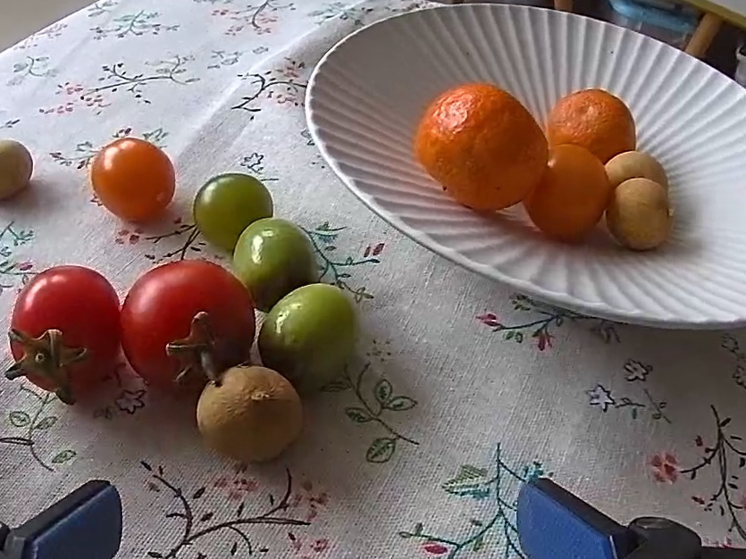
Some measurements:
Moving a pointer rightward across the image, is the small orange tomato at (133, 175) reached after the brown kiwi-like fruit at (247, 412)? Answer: no
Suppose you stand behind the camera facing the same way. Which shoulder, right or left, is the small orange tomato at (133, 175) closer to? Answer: left
